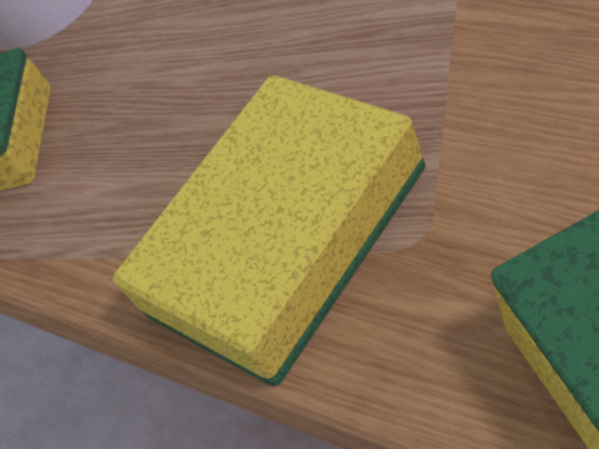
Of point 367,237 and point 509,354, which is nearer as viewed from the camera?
point 509,354

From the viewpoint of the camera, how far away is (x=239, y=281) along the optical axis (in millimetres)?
320

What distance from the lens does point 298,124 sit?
354mm

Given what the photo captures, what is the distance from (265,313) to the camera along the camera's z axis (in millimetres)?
309

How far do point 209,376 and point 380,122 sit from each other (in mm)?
117

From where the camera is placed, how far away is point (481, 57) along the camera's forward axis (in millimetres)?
387

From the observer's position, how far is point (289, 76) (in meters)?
0.417

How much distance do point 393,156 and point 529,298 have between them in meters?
0.088

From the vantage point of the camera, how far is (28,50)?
49.4 cm

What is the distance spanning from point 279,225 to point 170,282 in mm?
45

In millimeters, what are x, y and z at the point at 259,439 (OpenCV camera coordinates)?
(-49, 264, 1096)

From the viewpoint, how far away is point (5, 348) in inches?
51.38

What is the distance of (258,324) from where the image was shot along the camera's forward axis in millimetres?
307

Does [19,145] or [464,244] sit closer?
[464,244]

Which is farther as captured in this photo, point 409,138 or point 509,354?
point 409,138

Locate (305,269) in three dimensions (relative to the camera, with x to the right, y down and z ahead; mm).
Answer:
(2, 16, 315)

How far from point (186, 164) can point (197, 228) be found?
0.073 meters
